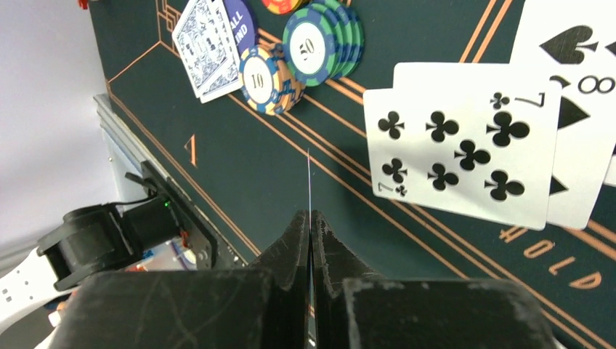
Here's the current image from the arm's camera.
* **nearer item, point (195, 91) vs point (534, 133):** point (534, 133)
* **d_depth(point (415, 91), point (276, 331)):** 4.4 in
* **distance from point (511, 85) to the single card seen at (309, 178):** 5.5 in
